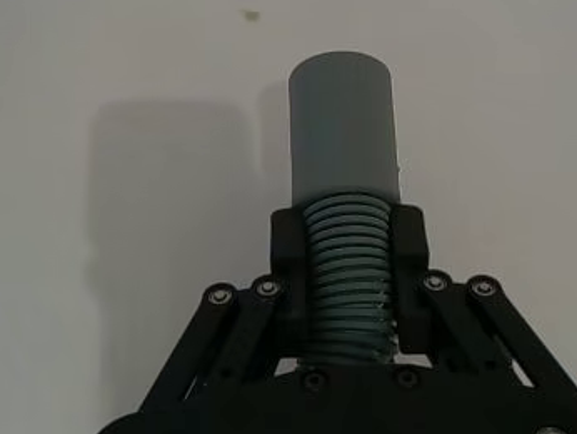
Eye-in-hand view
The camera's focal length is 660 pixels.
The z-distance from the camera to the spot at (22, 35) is 235 mm.
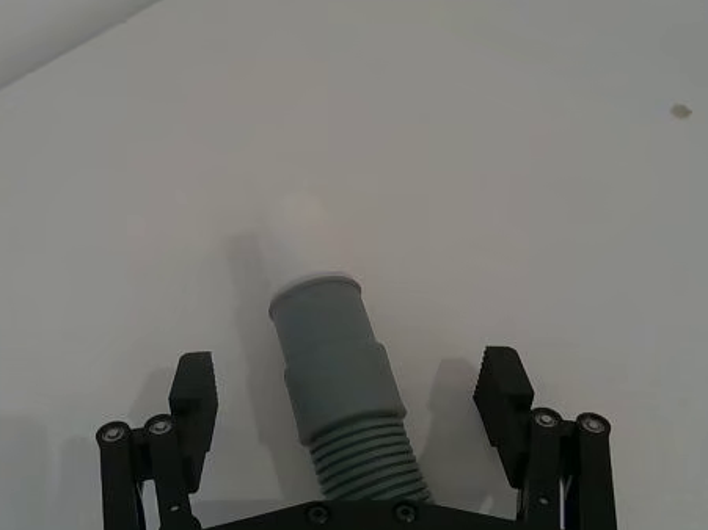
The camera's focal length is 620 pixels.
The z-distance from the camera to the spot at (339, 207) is 195 mm.
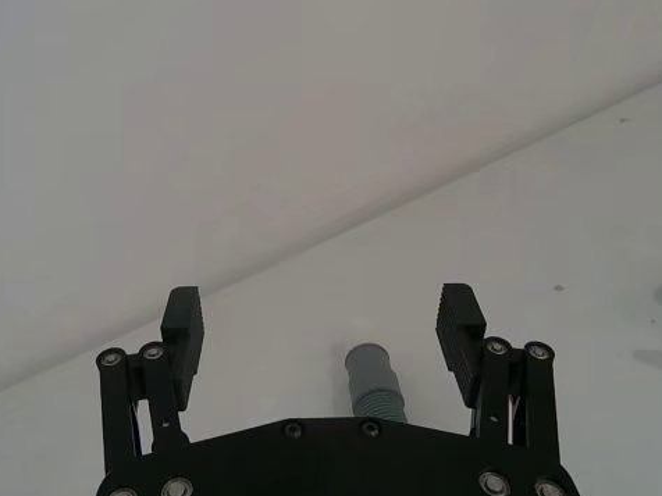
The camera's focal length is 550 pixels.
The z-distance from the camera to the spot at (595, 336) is 325 mm.
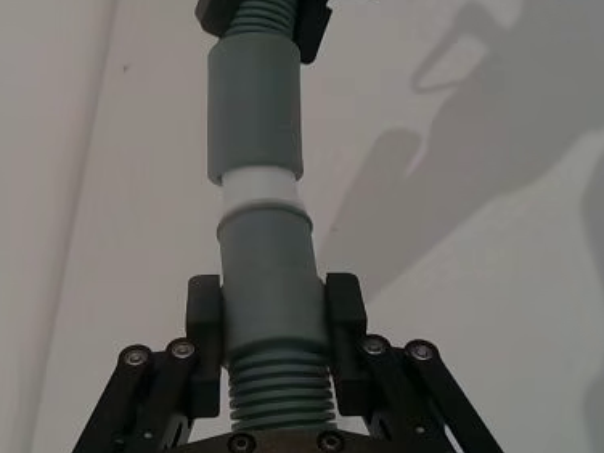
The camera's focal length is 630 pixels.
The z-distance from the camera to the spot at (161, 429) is 135 mm.
